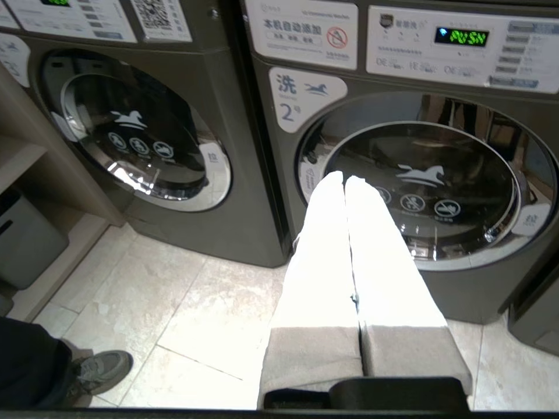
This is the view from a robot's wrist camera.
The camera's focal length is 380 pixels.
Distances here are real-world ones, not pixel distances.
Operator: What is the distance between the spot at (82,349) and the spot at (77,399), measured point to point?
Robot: About 20.7 centimetres.
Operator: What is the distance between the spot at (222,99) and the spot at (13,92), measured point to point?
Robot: About 68.5 centimetres.
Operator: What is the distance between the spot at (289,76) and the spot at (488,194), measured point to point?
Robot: About 45.0 centimetres.
